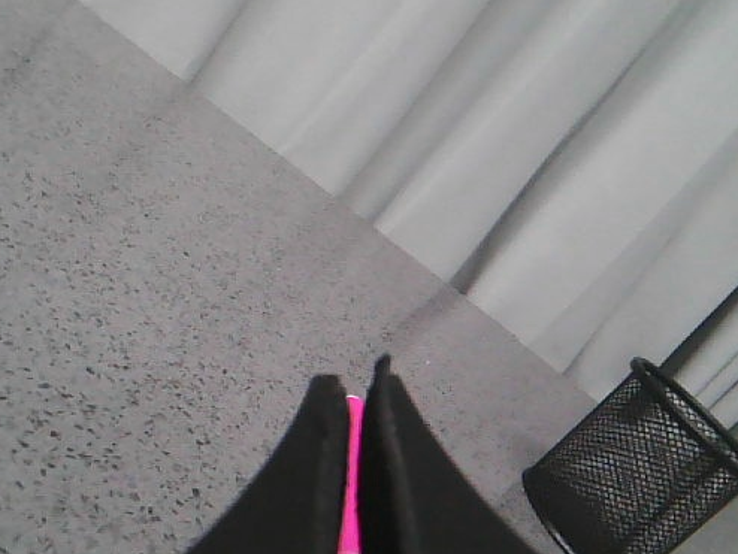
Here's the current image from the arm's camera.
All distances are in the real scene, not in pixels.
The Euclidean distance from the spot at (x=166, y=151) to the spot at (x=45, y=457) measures 0.269 m.
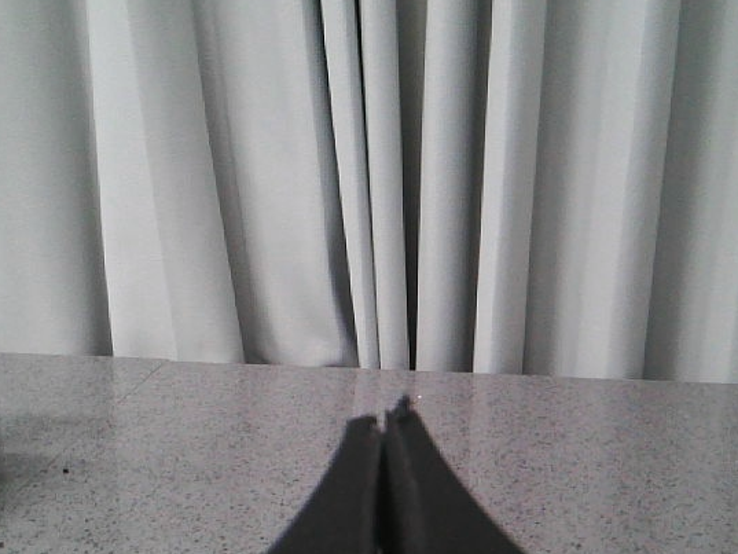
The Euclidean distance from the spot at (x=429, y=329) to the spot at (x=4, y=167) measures 0.427 m.
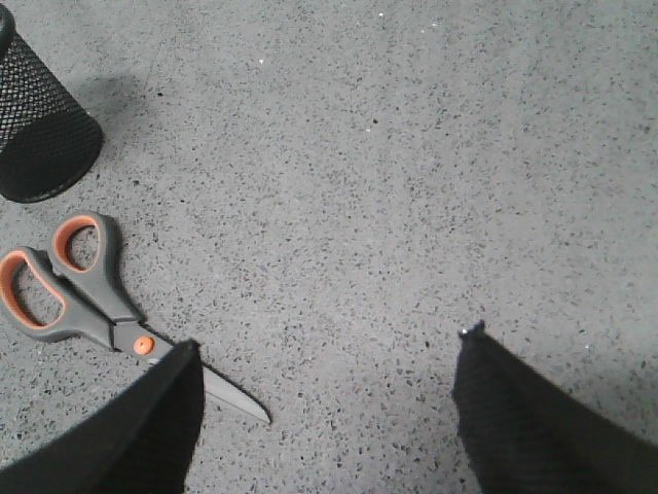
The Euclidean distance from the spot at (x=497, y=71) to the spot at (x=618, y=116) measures 0.079 m.
